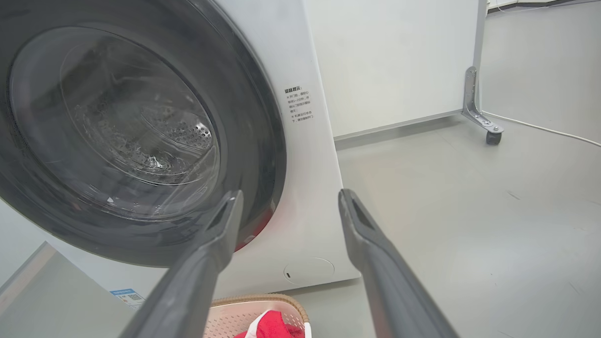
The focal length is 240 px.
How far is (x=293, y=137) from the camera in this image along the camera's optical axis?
37.5 centimetres

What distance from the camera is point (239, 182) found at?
0.383 m

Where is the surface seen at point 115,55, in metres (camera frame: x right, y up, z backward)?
(-0.248, 0.152, -0.333)

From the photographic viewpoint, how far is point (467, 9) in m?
0.834

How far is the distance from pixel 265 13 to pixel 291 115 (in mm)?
124

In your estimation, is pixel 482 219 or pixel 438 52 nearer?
pixel 482 219

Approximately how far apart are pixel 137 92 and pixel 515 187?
939mm

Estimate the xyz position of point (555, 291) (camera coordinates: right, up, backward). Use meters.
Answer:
(0.499, -0.238, -0.436)

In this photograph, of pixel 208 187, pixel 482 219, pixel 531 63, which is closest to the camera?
pixel 208 187

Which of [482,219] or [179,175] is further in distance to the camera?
[482,219]

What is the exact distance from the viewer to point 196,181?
0.440 meters

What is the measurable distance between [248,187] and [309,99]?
158mm

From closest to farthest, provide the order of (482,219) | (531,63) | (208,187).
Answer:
(208,187), (482,219), (531,63)

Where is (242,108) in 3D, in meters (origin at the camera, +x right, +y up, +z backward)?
(-0.076, 0.079, -0.329)

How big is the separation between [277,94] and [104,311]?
89.2cm

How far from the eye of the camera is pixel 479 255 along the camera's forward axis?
550 mm

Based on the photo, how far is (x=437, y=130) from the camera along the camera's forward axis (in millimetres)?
1077

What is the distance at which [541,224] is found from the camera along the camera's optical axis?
0.568 meters

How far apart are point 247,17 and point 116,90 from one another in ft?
0.781

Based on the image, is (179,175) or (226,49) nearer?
(226,49)

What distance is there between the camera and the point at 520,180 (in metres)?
0.707

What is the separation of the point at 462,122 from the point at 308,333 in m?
1.092

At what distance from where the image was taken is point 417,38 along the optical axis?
0.879 meters
